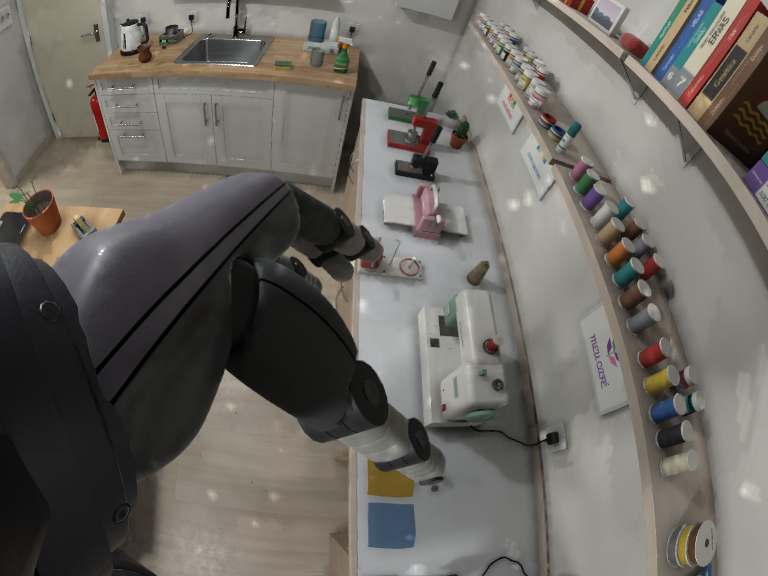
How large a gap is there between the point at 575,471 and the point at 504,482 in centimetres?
22.8

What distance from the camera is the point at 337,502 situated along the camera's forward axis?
5.110 feet

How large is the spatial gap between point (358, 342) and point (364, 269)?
25.8 centimetres

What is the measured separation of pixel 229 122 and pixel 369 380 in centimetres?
236.6

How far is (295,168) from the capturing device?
2348 millimetres

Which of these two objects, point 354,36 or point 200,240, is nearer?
point 200,240

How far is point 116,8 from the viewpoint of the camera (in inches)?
60.57

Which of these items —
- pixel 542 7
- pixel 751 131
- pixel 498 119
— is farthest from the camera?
pixel 498 119

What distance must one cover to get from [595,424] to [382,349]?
26.14 inches

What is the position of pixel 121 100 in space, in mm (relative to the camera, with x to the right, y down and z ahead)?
(-1675, -1196, 1700)

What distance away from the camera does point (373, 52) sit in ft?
7.081

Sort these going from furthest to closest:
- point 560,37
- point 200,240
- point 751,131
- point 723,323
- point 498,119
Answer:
point 498,119 > point 560,37 > point 723,323 > point 751,131 > point 200,240

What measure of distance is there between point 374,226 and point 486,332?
2.101 feet

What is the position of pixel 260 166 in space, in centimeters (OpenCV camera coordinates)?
(-84.3, -82.9, 231.2)

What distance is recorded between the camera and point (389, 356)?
110.9 centimetres

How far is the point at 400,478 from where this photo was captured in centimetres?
92.0

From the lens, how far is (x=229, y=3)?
1.556 m

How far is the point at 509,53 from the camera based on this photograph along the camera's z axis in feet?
3.579

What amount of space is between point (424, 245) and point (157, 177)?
215.3cm

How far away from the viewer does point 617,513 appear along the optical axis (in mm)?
651

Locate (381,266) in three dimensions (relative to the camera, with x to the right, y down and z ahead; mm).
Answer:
(-9, -74, 1252)

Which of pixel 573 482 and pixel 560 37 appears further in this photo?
pixel 560 37
